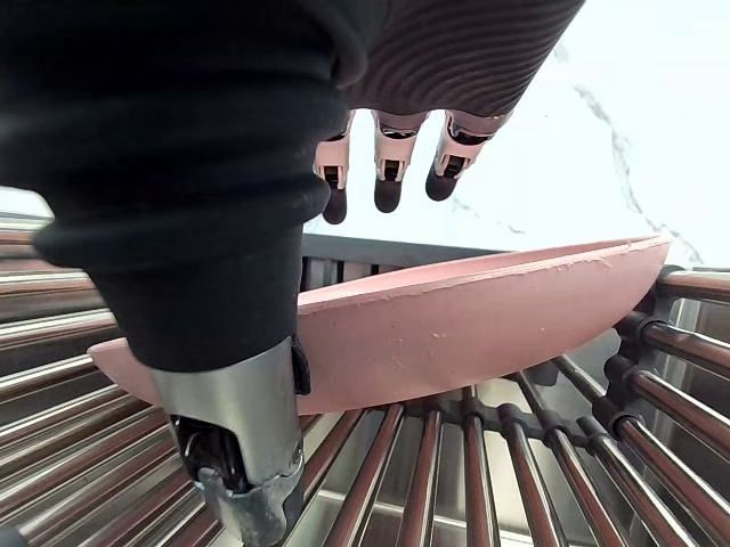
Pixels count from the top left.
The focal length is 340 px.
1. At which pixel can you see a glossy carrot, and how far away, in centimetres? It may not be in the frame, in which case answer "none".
none
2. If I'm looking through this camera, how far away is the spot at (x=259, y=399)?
About 6.2 centimeters.
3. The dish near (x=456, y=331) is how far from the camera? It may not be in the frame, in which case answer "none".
About 9.0 centimeters.
